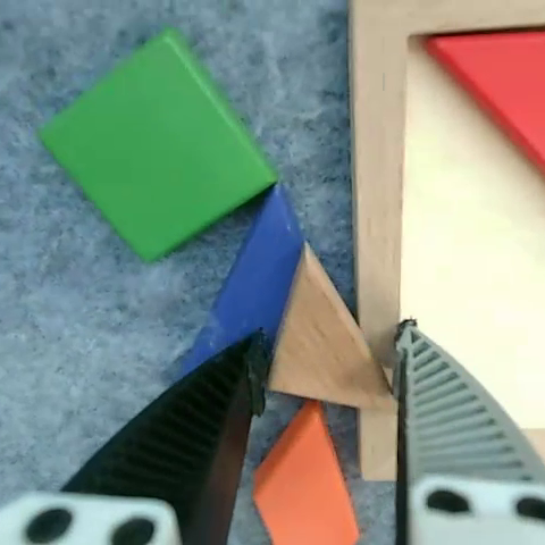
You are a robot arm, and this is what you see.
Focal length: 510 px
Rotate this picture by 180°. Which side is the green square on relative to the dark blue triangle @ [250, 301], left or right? right
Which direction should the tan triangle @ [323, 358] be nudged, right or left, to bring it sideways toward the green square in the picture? left
